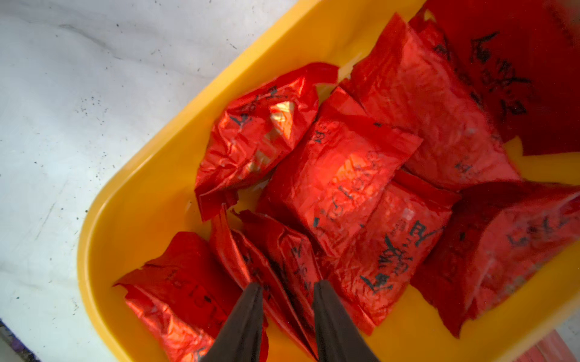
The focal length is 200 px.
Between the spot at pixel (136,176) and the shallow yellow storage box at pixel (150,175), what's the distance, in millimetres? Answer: 5 millimetres.
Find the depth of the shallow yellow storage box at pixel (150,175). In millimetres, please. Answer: 90 millimetres.
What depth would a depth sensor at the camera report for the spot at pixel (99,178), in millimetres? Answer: 151 millimetres.
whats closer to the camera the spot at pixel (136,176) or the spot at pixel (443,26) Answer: The spot at pixel (136,176).
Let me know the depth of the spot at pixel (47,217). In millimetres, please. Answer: 154 millimetres.
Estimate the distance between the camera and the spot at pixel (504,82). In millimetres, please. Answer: 108 millimetres.
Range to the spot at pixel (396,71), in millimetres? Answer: 99 millimetres.
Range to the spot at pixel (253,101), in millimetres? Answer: 90 millimetres.
